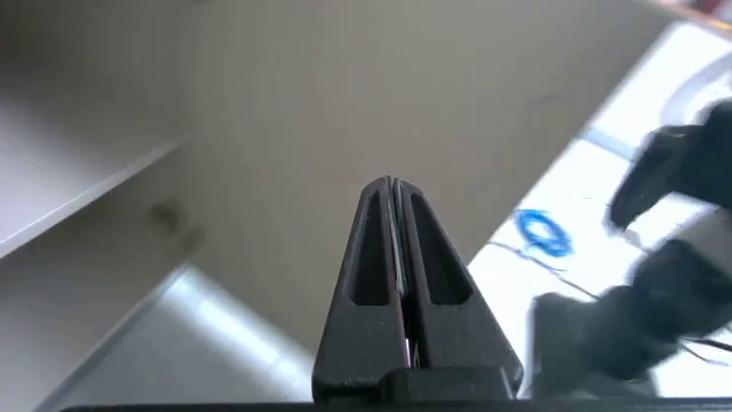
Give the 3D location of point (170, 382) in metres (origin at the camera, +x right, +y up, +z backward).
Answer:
(-0.349, -0.307, -0.663)

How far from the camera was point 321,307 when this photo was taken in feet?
2.25

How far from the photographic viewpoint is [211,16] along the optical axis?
1.291ft

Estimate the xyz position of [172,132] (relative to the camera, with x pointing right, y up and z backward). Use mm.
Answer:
(-268, 109, -513)

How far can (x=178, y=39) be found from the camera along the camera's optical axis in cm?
42.5

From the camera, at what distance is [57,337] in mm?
523

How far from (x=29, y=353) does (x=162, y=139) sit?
0.34 metres

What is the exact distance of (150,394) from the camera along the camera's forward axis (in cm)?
63.8

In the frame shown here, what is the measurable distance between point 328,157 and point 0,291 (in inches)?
20.46

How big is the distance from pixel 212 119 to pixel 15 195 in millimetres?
213

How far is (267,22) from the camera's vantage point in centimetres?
37.9

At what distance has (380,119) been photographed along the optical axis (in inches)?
16.54

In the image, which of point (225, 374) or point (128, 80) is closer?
point (128, 80)

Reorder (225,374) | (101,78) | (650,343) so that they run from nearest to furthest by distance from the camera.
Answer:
1. (650,343)
2. (101,78)
3. (225,374)

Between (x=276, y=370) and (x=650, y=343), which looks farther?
(x=276, y=370)

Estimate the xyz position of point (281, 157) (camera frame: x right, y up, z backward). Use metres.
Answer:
(-0.108, 0.069, -0.480)

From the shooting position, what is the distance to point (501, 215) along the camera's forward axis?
0.45m

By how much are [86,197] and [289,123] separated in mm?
234

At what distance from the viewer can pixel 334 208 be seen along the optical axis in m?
0.52

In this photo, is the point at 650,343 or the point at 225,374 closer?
the point at 650,343

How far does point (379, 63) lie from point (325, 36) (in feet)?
0.20

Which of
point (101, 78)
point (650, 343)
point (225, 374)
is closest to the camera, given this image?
point (650, 343)

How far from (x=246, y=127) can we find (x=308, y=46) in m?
0.14
